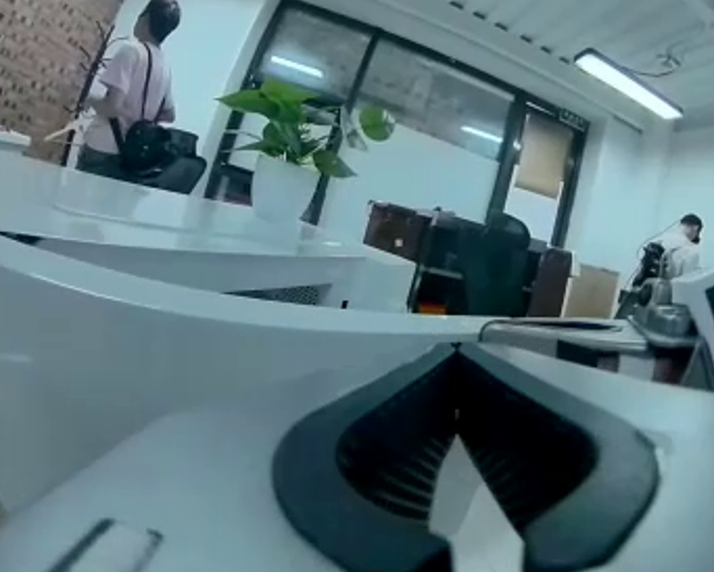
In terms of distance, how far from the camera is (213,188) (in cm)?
274.9

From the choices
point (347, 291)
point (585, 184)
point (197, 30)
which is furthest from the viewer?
point (585, 184)

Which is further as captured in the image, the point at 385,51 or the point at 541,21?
the point at 385,51

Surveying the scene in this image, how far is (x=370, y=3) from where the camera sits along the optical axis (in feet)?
6.74

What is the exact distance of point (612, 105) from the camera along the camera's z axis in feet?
6.91

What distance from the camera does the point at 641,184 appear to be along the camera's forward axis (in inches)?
91.70

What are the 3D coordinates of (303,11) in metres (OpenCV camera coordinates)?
(-0.683, -2.409, 2.318)

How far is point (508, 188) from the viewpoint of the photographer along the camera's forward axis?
9.014ft

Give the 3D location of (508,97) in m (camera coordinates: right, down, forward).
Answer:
(1.409, -1.839, 2.473)

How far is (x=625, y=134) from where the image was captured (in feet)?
7.40

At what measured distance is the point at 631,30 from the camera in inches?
48.49

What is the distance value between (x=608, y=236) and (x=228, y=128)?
12.573ft

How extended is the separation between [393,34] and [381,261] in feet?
9.75

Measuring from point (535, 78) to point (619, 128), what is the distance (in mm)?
1138

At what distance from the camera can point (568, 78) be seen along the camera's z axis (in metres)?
2.06

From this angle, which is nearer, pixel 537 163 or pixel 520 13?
pixel 520 13

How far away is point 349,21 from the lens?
7.665 feet

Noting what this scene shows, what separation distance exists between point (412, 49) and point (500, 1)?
95.5cm

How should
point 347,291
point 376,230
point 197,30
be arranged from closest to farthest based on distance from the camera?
point 347,291 < point 376,230 < point 197,30

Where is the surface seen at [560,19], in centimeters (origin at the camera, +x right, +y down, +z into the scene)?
(146.5, -204.9, 152.3)

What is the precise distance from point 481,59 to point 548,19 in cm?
74.9

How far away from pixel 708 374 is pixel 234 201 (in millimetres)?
3087

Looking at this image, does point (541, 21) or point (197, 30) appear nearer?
point (541, 21)
